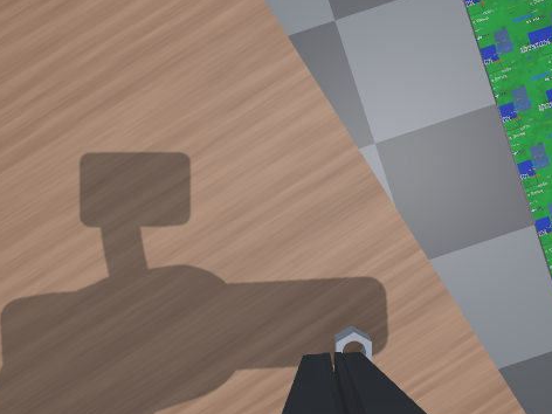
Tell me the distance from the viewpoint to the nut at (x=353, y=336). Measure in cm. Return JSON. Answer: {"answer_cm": 18.9}
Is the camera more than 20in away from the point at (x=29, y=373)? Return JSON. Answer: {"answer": false}
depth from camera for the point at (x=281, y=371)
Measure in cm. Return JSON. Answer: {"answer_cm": 20.0}
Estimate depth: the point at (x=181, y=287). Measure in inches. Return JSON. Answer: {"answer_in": 7.8}
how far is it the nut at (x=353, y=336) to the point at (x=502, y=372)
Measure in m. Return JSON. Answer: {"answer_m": 0.076}
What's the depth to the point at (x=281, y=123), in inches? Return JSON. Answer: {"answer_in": 7.5}
